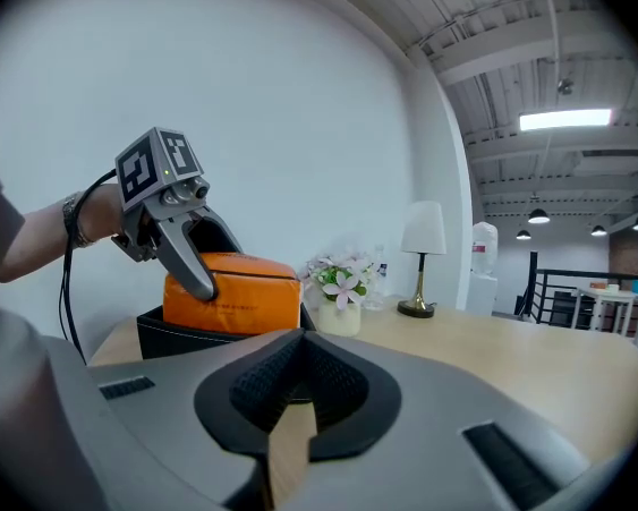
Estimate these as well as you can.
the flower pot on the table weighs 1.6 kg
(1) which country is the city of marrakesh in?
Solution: marrakesh is in morocco.
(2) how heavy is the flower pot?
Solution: 1.6 kg
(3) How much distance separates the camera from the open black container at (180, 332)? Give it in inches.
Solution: 5.3 inches.
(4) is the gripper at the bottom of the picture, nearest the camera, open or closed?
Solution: it looks partly open, with a gap between its two black fingers.
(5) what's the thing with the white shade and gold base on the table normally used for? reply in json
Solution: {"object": "table lamp", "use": "lighting up a room or desk"}
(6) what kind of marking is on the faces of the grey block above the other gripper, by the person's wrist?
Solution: black and white square marker patterns
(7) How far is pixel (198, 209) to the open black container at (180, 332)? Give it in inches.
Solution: 6.1 inches.
